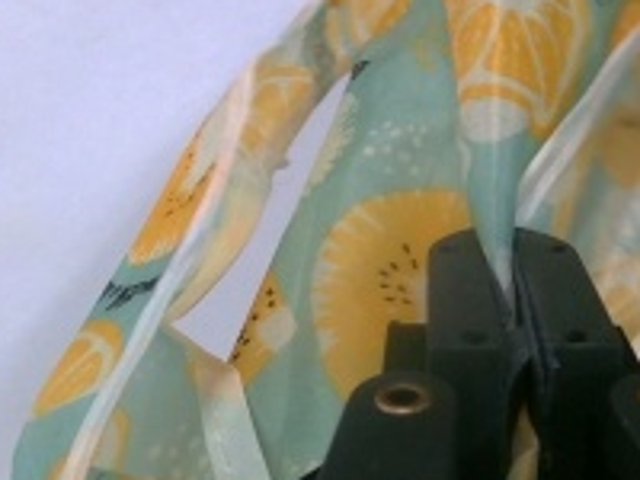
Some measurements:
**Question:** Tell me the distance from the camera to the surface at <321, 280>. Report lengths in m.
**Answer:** 0.129 m

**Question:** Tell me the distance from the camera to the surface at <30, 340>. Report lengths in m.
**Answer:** 0.242 m

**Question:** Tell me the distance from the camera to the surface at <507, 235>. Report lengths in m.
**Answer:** 0.110 m

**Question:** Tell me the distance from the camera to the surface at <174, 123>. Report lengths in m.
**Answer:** 0.301 m

